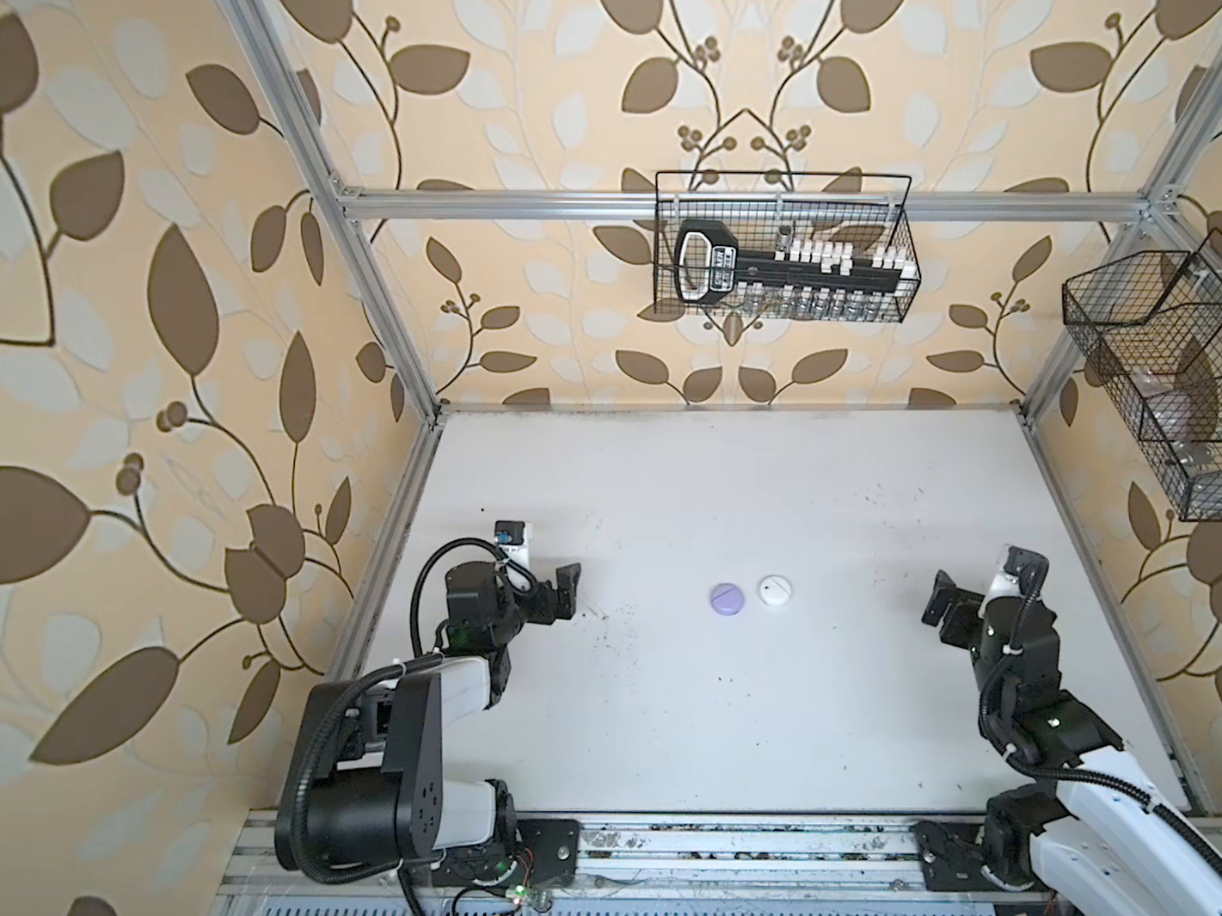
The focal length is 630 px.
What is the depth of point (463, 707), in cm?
61.0
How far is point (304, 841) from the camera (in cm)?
40.2
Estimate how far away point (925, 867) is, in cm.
73.7
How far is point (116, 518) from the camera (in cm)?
60.4
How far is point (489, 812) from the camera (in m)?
0.645
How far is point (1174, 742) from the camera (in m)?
0.875
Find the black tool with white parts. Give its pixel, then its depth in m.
(711, 262), 0.847 m
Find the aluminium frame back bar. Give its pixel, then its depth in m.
(350, 204), 0.932 m
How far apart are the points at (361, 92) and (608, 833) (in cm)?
100.3
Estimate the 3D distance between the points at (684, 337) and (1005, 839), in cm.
85.7
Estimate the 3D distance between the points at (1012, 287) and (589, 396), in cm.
77.7
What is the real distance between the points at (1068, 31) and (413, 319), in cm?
104.7
